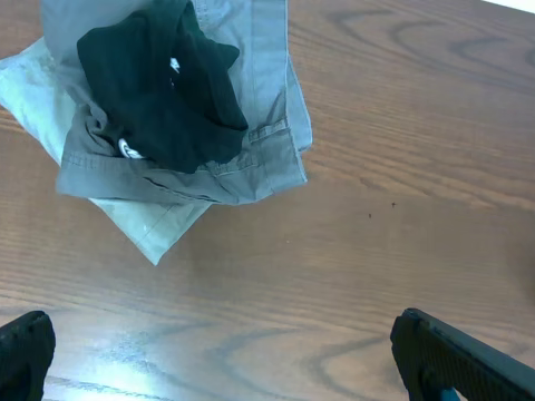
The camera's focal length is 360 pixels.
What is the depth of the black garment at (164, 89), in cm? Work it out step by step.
Actual span ≈ 12.8 cm
Opposite edges: (104, 109), (228, 69)
Apparent span = √((228 - 104)² + (109 - 69)²) = 130 px
Depth = focal length · actual span / apparent span = 360 · 12.8 / 130 = 35.4 cm
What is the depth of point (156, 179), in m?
0.352
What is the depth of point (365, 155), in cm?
47.7
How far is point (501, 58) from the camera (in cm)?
56.1
